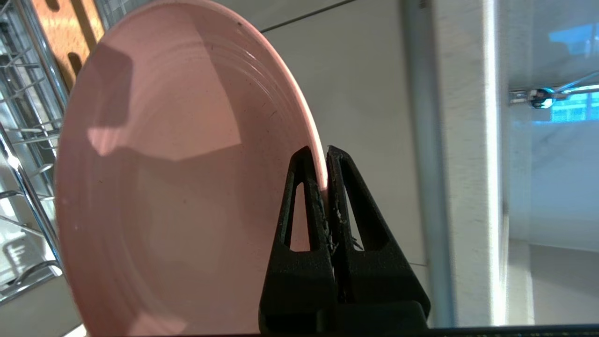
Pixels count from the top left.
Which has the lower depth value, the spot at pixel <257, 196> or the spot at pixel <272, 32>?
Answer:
I'd say the spot at pixel <257, 196>.
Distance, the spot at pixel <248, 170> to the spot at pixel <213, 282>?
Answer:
0.074 meters
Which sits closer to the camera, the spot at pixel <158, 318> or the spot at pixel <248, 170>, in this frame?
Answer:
The spot at pixel <248, 170> is in front.
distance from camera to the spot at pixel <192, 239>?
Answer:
It's roughly 0.190 meters from the lens.
